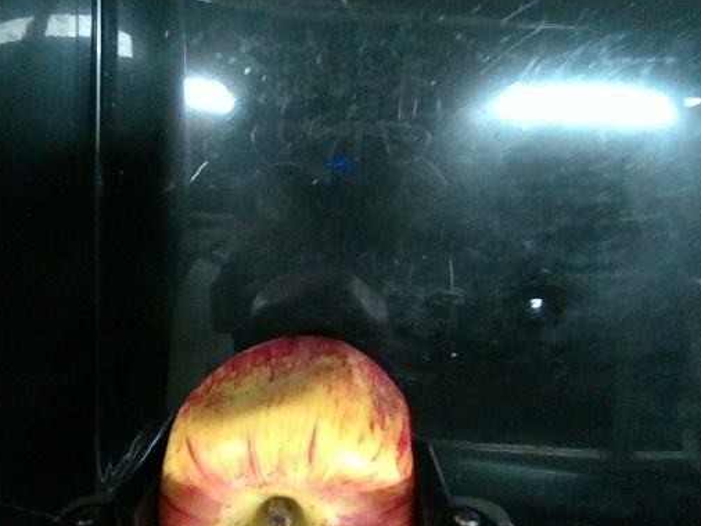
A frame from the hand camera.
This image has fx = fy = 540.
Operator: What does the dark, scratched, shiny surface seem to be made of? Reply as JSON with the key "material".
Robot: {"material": "glass or glossy plastic"}
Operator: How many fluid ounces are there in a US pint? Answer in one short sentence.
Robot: There are 16 US fluid ounces in a US pint.
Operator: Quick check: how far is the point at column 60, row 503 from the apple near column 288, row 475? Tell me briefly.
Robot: It comes to 13.3 cm.
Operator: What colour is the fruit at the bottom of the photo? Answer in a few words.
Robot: Red and yellow
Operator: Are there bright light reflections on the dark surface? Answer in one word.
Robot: Yes
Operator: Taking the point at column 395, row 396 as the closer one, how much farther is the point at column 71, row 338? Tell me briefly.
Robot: It's 3.5 cm farther away.
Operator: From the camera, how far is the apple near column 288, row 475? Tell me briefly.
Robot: It's roughly 11.9 cm from the lens.
